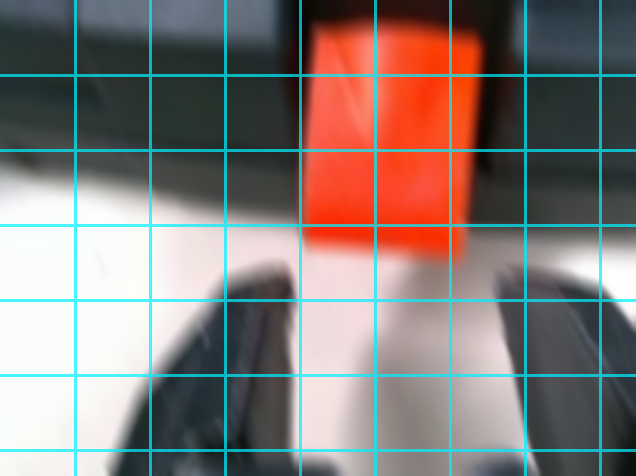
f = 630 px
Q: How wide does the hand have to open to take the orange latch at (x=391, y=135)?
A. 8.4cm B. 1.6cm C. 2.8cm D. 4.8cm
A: C.
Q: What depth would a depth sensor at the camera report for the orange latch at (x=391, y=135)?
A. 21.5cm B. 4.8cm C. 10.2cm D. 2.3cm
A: C.
